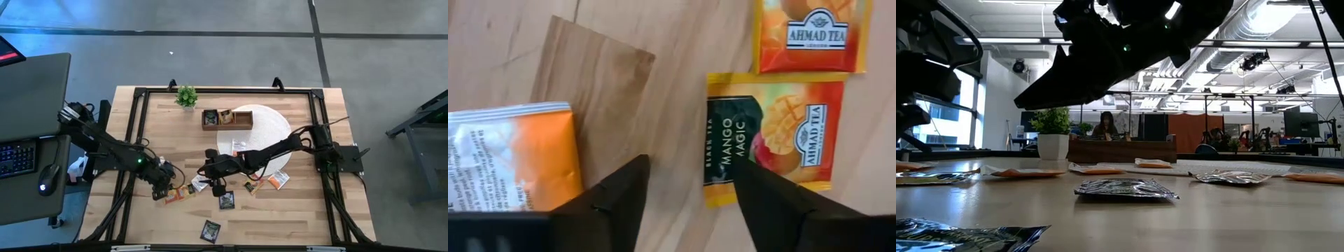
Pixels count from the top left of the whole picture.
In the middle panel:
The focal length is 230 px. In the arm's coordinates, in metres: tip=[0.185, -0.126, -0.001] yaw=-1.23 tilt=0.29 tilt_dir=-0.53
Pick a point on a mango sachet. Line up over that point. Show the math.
Mango sachet: pixel (772, 138)
Going straight down, the gripper lands at: (691, 166)
Error right in the image ≈ 0.042 m
Error up in the image ≈ 0.012 m
Image right, in the arm's axes = (cos(yaw), sin(yaw)) = (cos(-1.23), sin(-1.23)) = (0.334, -0.942)
Image up, in the arm's axes = (-sin(yaw), cos(yaw)) = (0.942, 0.334)
Move = error right × image right + error up × image up = 0.042 × (0.334, -0.942) + 0.012 × (0.942, 0.334) = (0.025, -0.036) m
Target = tip + move = (0.185, -0.126) + (0.025, -0.036) = (0.210, -0.162) m
Distance to move = √(0.025² + (-0.036)²) = 0.044 m
Lined up already (within 0.02 m)? 0.044 ≥ 0.02, so no
